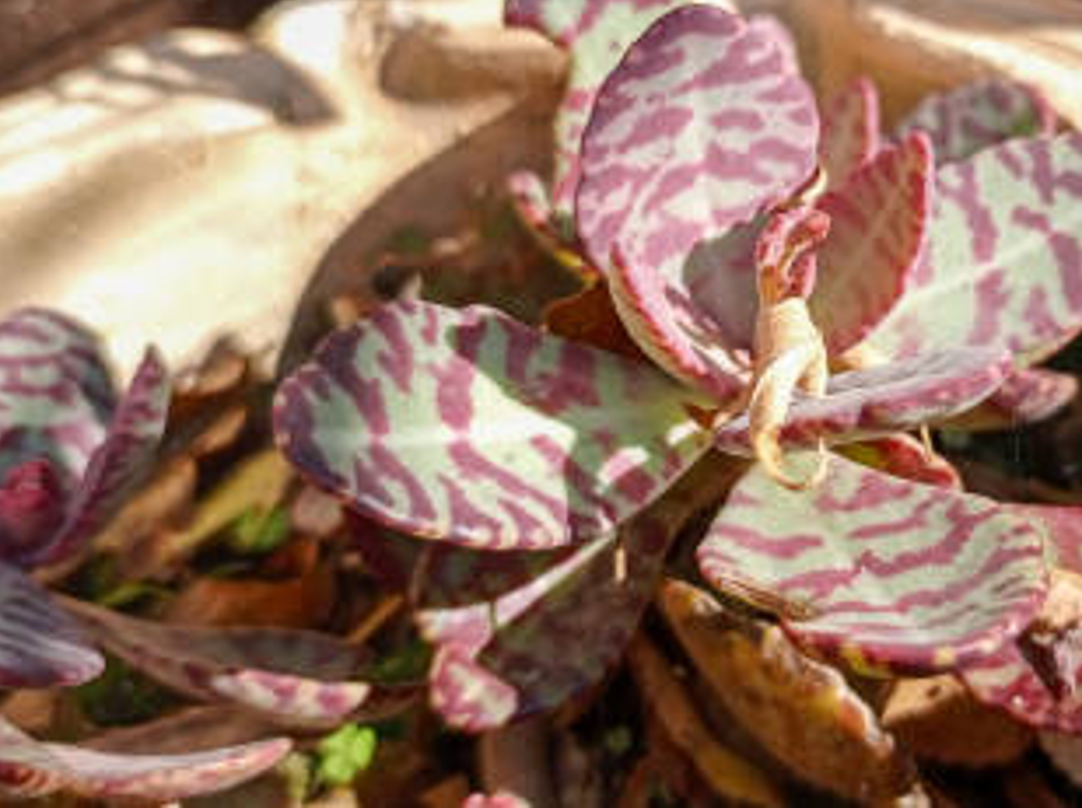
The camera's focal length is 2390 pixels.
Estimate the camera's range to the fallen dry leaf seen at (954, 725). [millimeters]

Its depth is about 313 mm.

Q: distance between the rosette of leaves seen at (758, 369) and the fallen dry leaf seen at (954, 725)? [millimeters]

It comes to 60 mm.

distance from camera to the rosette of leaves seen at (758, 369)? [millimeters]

The camera is 284 mm from the rosette of leaves seen at (758, 369).

